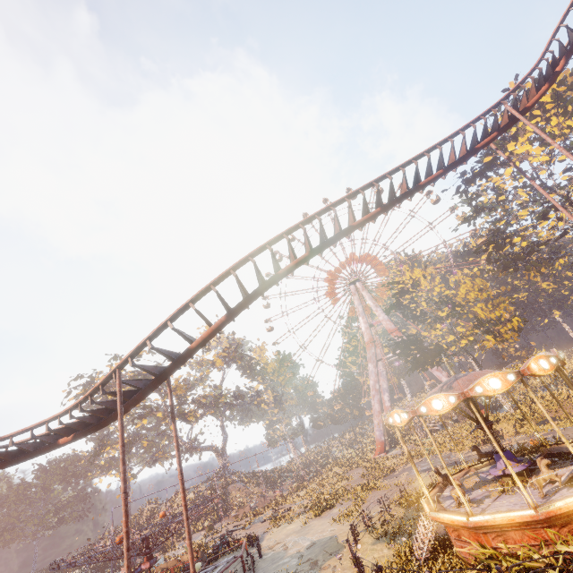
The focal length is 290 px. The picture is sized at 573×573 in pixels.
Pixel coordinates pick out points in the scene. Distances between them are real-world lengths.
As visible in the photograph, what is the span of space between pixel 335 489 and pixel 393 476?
240 inches

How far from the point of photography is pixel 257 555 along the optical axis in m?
19.3

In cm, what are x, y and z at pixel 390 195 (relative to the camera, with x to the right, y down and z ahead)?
(527, -459, 1447)

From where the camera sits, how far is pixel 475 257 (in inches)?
2306

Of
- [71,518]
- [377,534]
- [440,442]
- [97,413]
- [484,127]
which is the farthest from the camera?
[71,518]

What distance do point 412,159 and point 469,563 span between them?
16296 millimetres

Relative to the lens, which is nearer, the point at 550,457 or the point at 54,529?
the point at 550,457

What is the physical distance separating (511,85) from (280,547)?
51613mm

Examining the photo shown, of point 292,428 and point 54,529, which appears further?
point 292,428

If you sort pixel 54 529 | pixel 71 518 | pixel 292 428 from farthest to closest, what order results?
1. pixel 292 428
2. pixel 71 518
3. pixel 54 529

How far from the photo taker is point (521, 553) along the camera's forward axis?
8.33 meters

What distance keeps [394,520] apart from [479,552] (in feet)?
24.8

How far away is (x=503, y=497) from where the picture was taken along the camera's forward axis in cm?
1054

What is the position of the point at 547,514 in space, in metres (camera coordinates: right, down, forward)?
(7.61, 6.65, 8.36)

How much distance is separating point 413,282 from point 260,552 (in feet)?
95.4

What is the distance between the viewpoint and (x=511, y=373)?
9930mm

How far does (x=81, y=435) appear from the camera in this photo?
12453mm

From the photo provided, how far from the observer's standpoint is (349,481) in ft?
100

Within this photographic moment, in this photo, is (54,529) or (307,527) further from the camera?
(54,529)

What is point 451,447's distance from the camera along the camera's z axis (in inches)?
1184

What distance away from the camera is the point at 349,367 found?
6169 cm

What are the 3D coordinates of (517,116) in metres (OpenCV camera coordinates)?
(12.38, -9.07, 15.32)

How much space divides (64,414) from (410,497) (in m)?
19.5
